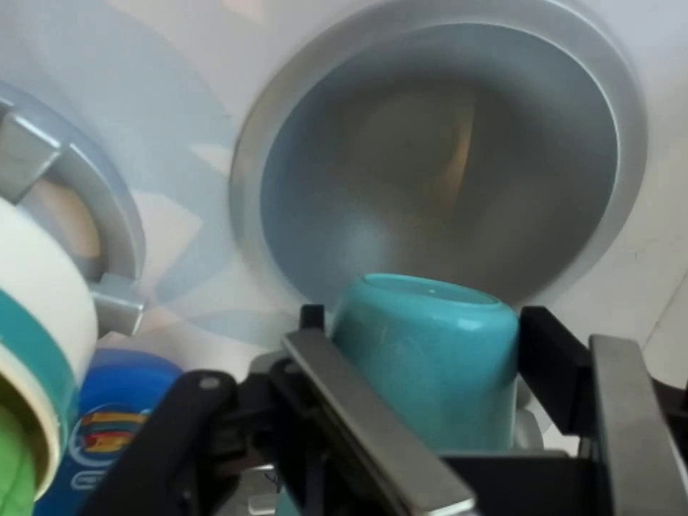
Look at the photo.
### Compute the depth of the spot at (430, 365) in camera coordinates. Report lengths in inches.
About 5.6 inches from the camera.

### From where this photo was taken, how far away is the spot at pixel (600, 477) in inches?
Roughly 3.5 inches.

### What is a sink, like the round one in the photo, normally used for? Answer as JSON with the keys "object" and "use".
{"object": "sink", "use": "washing things and draining water"}

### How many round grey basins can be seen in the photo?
Just one

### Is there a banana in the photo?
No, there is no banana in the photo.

